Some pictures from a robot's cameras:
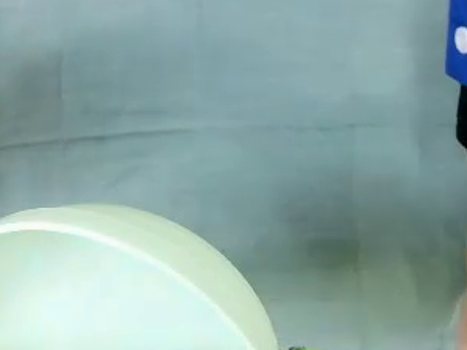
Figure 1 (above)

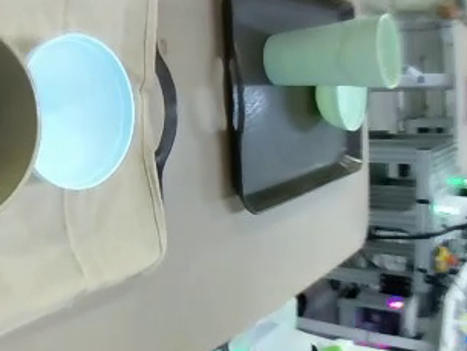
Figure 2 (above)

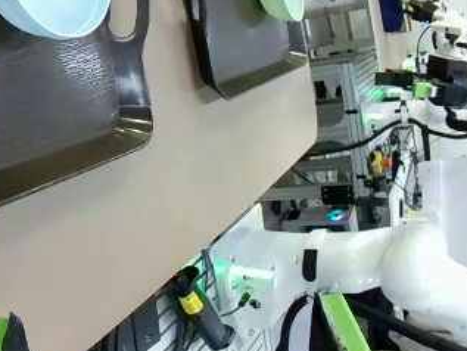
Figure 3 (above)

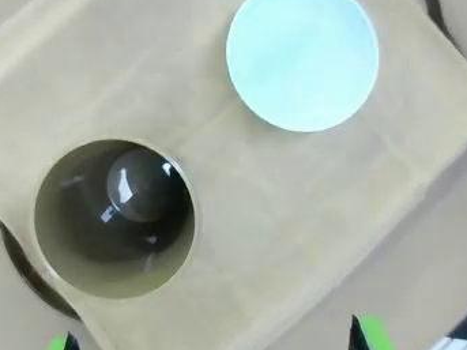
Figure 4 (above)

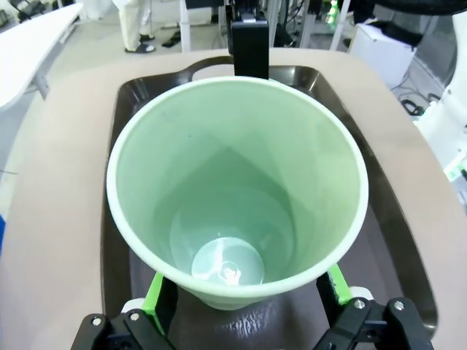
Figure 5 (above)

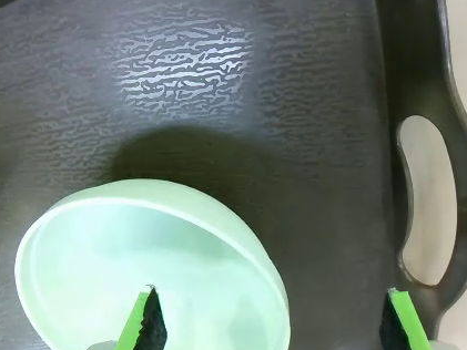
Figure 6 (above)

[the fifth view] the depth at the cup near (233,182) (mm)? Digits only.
151
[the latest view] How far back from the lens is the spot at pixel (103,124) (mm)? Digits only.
170
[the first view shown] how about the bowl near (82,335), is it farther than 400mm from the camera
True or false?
false
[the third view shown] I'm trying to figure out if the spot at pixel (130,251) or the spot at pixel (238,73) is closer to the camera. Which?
spot at pixel (130,251)
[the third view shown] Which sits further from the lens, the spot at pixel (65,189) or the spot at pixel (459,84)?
spot at pixel (459,84)
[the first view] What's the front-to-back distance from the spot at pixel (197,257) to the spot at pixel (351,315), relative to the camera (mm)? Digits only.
274
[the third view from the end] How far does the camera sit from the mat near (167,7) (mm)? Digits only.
385
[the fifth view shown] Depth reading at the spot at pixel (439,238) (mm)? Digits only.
249
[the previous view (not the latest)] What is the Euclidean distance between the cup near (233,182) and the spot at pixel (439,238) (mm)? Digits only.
281
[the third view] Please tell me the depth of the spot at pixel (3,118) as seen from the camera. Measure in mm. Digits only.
352
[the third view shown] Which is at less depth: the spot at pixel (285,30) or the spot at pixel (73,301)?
spot at pixel (73,301)
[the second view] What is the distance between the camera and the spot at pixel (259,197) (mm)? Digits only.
699
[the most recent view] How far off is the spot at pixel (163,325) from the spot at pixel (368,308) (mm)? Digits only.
123
